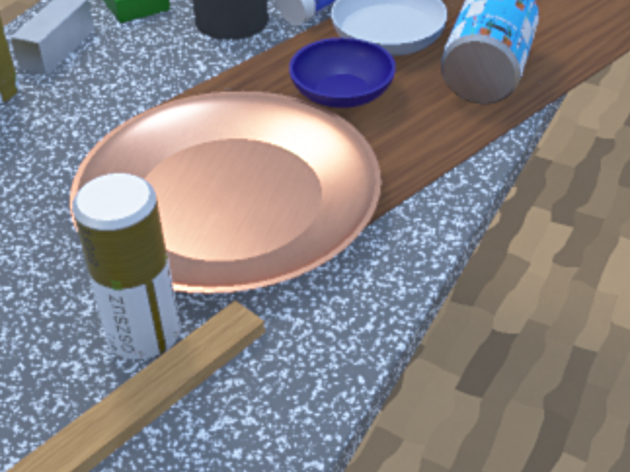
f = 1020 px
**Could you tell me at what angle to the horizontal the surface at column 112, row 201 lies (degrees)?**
0

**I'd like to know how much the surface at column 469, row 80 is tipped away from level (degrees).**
90

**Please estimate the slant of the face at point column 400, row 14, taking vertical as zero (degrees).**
88

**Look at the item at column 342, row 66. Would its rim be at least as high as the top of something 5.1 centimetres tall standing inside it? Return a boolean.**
False

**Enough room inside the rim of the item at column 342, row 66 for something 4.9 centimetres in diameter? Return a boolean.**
True

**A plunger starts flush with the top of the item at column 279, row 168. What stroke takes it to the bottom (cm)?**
1.6

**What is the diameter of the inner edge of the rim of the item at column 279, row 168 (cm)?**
24.2

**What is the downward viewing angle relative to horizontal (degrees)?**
43

